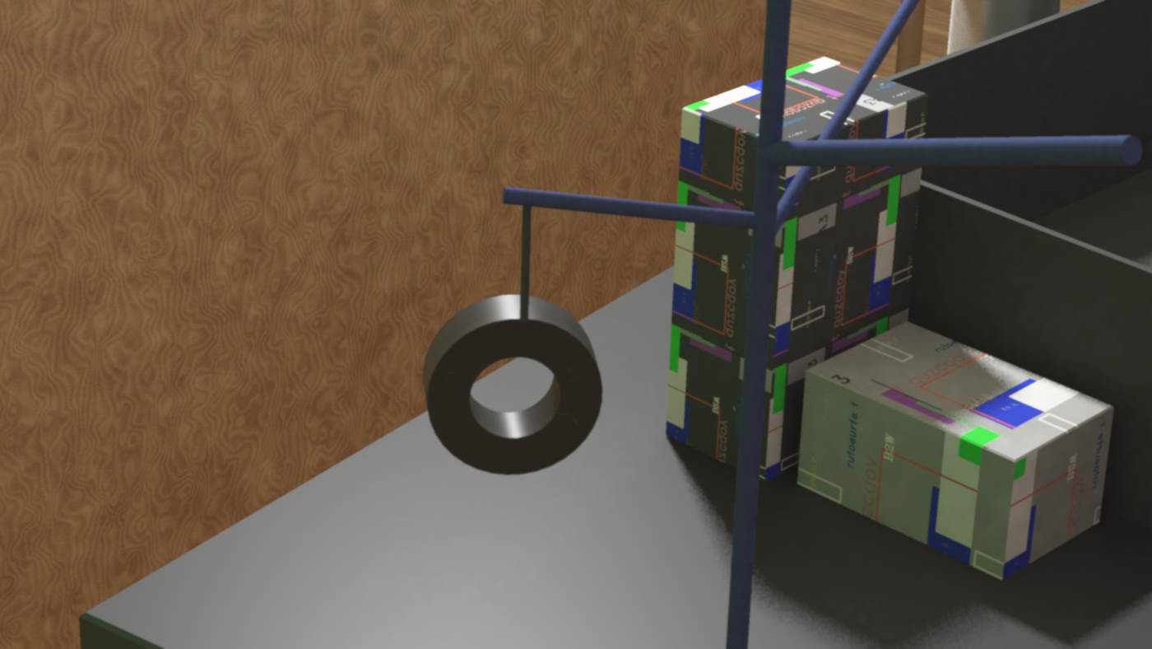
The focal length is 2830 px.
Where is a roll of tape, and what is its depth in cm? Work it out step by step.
Location: (527, 428)
Edge pixels: (494, 296), (529, 472)
Apparent size = sqrt((529 - 494)^2 + (472 - 296)^2) = 179 px
Actual size ≈ 6.5 cm
Distance from the camera = focal length * actual size / apparent size = 2830 * 6.5 / 179 = 102.8 cm
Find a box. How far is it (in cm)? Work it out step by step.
Location: (954, 448)
Edge pixels: (804, 389), (1099, 510)
Apparent size = sqrt((1099 - 804)^2 + (510 - 389)^2) = 319 px
Actual size ≈ 14.1 cm
Distance from the camera = focal length * actual size / apparent size = 2830 * 14.1 / 319 = 125.1 cm
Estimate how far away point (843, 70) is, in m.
1.293
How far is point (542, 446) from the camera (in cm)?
100.5
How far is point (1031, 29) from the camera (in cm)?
148.2
